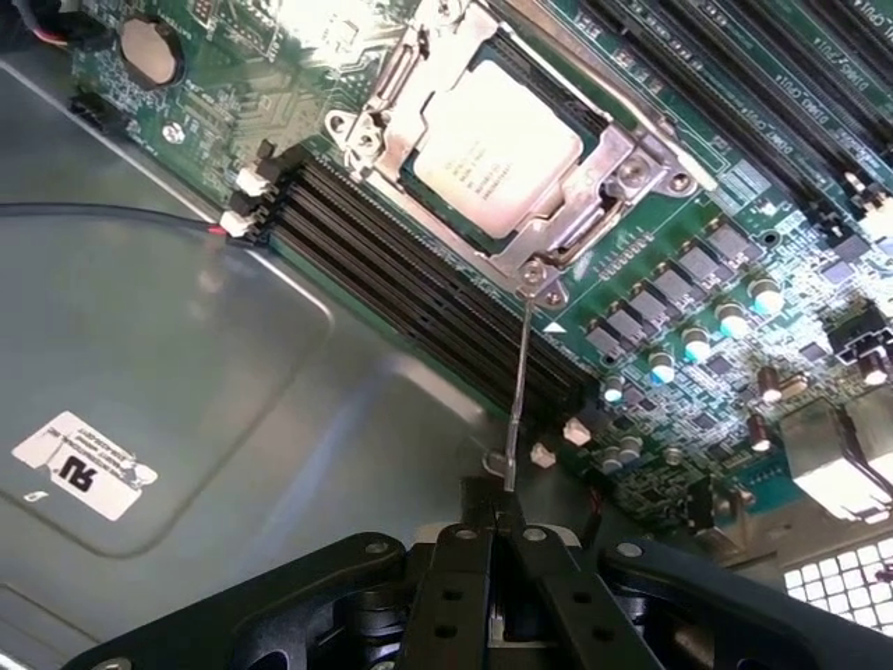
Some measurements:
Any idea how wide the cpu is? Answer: About 4.3 cm.
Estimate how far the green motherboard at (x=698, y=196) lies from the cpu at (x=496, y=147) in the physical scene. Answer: About 6.2 cm.
